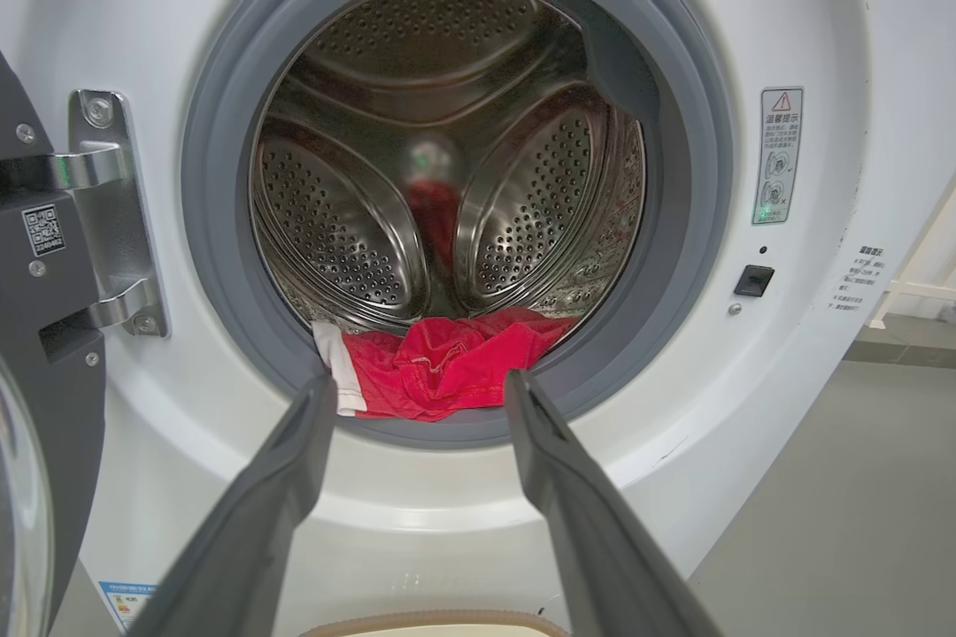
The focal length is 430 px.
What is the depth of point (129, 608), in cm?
38.2
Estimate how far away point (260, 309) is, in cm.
28.3
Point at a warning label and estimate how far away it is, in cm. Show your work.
Position in the image: (782, 100)
Edges: (774, 222), (783, 88)
Span in pixels = √((783 - 774)² + (222 - 88)²) = 134 px
Real span ≈ 8.1 cm
Distance = focal length × real span / span in pixels = 430 × 8.1 / 134 = 26.0 cm
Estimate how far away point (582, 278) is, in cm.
57.9
